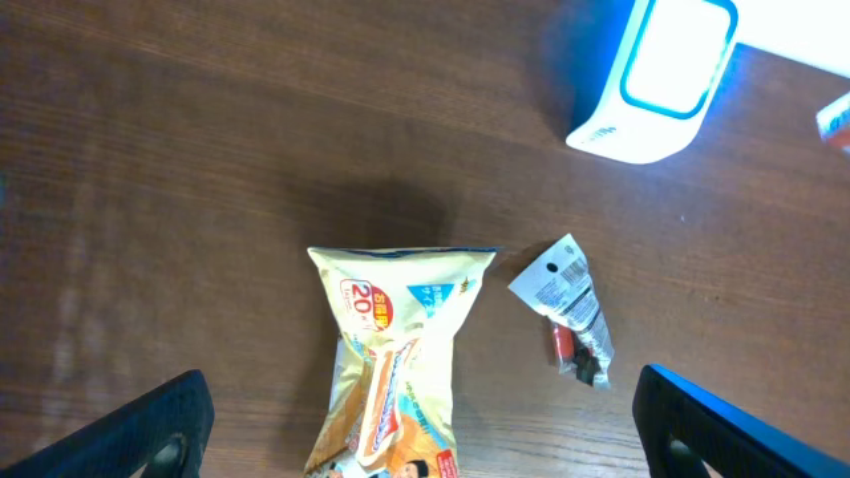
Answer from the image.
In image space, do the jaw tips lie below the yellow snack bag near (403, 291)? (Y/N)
Y
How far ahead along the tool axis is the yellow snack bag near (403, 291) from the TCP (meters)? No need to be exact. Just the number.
0.17
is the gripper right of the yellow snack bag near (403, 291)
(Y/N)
Y
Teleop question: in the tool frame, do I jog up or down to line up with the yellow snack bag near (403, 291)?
down
